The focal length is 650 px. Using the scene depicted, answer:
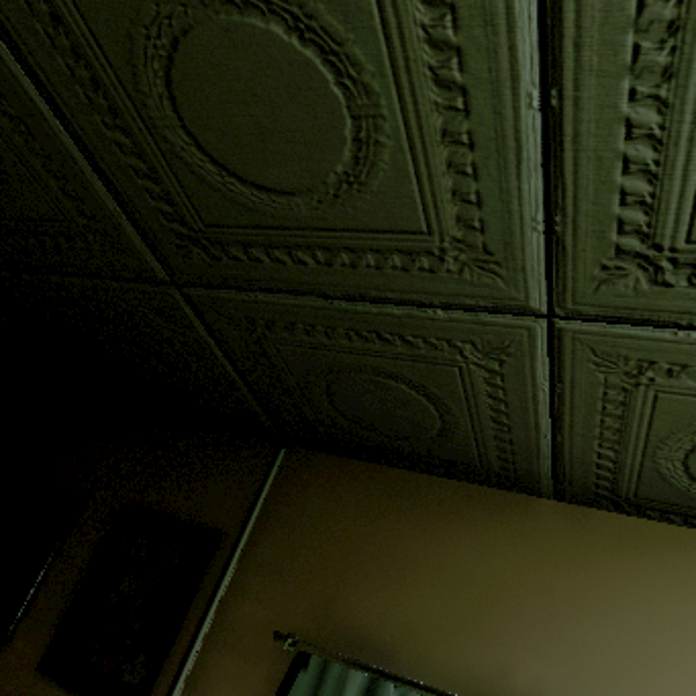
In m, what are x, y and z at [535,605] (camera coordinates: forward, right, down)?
(1.91, 0.57, 0.78)

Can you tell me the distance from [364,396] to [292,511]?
0.62 metres

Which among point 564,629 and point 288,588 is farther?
point 288,588

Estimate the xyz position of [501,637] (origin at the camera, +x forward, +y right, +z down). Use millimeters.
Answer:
(1871, 458, 873)

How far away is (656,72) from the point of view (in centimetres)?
97

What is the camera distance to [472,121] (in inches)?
44.2

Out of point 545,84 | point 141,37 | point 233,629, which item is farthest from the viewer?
point 233,629

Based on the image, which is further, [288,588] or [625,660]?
[288,588]

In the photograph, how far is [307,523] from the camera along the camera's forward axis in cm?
228

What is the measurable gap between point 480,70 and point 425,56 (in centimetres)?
9

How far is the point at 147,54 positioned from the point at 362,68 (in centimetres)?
41

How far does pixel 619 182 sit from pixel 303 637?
1614 millimetres

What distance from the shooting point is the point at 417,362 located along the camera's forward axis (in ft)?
5.67

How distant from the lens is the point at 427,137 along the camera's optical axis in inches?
46.3

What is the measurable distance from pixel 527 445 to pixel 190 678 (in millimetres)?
1333

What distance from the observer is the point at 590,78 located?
1006 millimetres

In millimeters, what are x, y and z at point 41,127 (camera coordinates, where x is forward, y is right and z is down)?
(1497, -679, -473)

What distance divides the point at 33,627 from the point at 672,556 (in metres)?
2.24

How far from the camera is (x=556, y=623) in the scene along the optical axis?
1.86 meters

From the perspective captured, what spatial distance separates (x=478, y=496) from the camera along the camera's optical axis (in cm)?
217

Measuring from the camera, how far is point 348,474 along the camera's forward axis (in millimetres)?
2361

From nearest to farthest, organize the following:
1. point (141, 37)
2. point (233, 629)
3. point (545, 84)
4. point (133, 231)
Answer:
point (545, 84) → point (141, 37) → point (133, 231) → point (233, 629)

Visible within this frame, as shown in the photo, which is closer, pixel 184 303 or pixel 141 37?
pixel 141 37
